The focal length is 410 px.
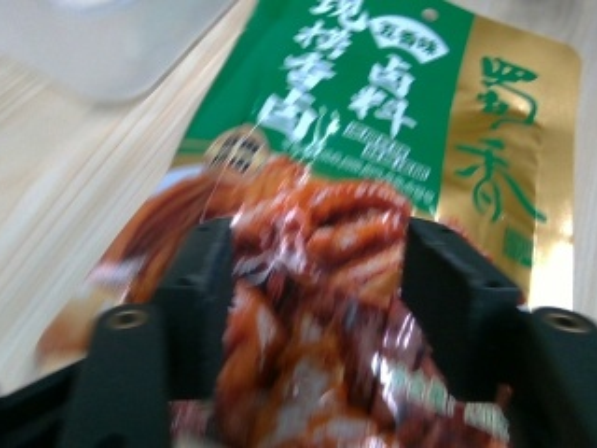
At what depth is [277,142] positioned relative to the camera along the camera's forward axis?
0.158m

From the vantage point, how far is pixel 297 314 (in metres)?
0.129

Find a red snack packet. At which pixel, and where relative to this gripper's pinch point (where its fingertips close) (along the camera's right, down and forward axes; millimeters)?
(327, 308), offset (4, 20, 17)

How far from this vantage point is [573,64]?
221mm

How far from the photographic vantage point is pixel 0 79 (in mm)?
165

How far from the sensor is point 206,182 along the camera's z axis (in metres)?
0.149

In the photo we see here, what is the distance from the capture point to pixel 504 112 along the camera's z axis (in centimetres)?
19.0

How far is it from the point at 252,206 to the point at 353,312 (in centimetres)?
5.0

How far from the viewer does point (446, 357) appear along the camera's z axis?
3.15 inches

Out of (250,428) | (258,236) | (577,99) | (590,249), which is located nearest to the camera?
(250,428)

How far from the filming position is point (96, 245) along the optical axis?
0.141m

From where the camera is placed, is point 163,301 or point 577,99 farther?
point 577,99

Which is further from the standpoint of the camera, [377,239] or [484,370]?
[377,239]

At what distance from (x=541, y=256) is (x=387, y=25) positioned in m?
0.130

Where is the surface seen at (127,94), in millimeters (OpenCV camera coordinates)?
(-72, -55, 168)

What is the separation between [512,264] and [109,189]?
0.508 feet

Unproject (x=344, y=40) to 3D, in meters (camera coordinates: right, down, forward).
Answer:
(0.022, -0.087, 0.192)

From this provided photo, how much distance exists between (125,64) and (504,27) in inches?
7.64
